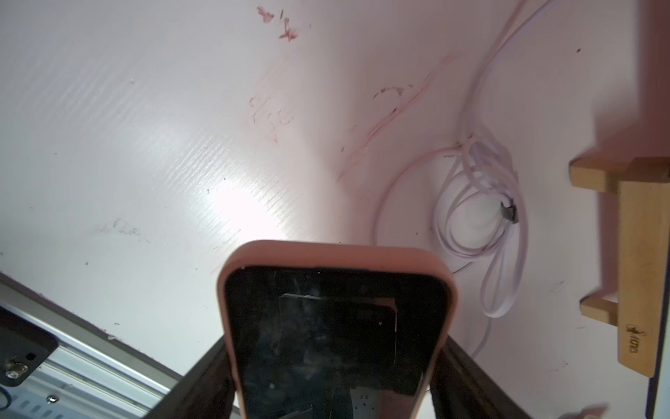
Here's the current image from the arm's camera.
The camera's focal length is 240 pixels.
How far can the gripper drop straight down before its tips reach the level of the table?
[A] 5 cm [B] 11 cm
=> B
